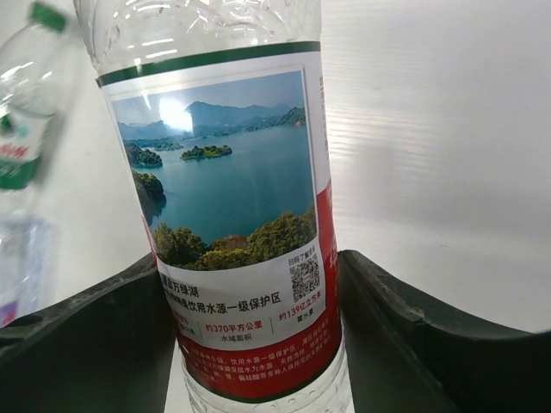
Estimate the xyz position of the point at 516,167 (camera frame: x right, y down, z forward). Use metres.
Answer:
(0.163, -0.026, 0.252)

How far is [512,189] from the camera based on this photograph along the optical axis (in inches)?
10.01

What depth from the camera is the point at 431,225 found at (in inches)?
10.79

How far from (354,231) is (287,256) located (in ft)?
0.66

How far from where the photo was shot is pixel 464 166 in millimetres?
264

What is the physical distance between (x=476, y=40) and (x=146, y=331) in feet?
0.91

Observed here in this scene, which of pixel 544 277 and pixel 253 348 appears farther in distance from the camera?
pixel 544 277

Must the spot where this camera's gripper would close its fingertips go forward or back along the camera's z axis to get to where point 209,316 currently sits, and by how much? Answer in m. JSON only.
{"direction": "back", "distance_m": 0.045}

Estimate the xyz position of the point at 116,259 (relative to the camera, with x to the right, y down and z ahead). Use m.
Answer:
(-0.167, 0.056, 0.385)

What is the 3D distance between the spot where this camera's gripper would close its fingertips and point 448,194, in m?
0.18

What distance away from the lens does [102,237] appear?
391 mm

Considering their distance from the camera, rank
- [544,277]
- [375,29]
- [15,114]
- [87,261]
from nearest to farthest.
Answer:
[544,277] < [375,29] < [15,114] < [87,261]

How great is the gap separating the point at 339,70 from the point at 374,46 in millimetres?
31

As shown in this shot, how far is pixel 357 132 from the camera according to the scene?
0.29 m

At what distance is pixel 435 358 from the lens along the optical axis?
0.208 ft

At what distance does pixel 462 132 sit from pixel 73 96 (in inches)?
14.87

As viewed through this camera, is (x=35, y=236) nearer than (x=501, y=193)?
No

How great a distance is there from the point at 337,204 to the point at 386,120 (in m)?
0.07

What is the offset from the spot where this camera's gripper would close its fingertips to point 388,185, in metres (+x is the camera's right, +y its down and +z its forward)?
(0.091, -0.034, 0.134)

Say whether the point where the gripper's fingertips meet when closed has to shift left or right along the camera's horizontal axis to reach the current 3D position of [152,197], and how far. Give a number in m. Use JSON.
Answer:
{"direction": "left", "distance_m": 0.027}

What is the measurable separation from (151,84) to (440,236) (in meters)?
0.24

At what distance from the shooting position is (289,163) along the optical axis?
9.6cm

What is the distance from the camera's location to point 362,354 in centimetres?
10.9

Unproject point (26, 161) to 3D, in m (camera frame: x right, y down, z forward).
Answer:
(-0.265, -0.048, 0.385)

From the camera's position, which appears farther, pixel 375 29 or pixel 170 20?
pixel 375 29

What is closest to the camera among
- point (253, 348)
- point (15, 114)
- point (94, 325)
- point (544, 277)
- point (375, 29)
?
point (94, 325)

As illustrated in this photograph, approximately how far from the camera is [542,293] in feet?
0.83
